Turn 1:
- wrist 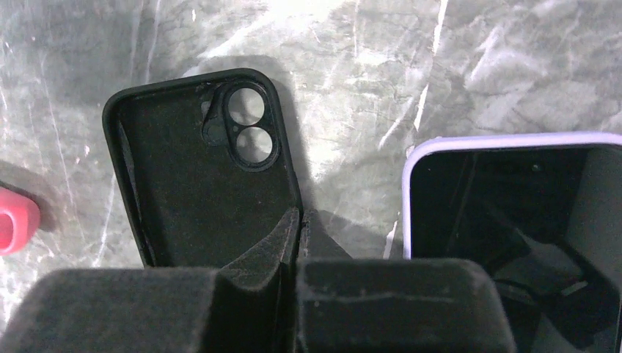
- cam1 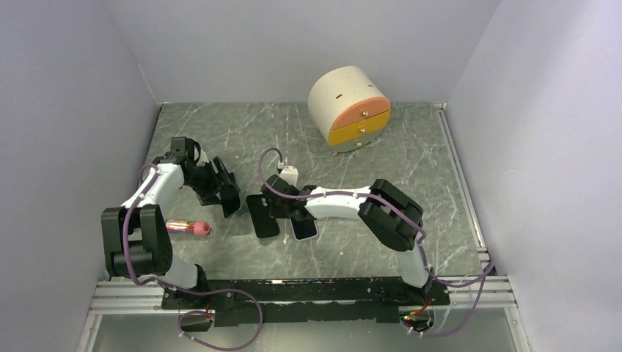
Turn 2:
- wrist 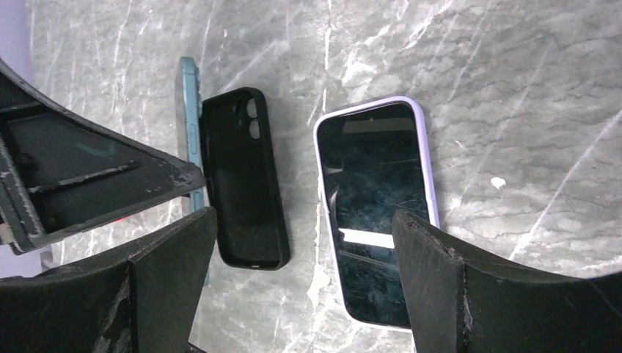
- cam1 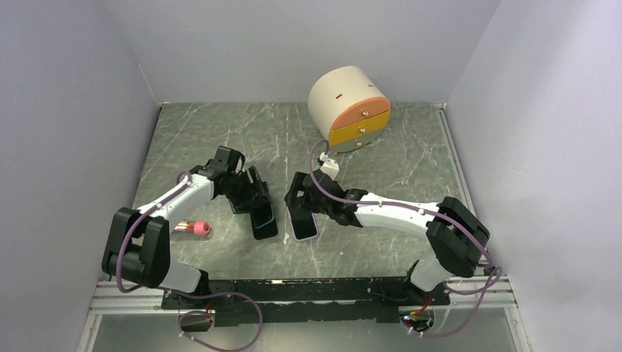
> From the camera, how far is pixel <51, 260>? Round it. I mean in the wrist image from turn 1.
That's 24 cm.
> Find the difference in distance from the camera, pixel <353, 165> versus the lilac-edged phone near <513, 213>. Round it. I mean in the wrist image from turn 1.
Looks like 3 cm.
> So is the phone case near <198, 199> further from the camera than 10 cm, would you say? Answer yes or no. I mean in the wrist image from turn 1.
yes
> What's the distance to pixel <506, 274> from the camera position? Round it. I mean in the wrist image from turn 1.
That's 12 cm.
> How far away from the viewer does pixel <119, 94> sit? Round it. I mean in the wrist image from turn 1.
Depth: 17 cm.
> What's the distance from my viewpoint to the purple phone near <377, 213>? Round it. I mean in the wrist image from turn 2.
Looks like 21 cm.
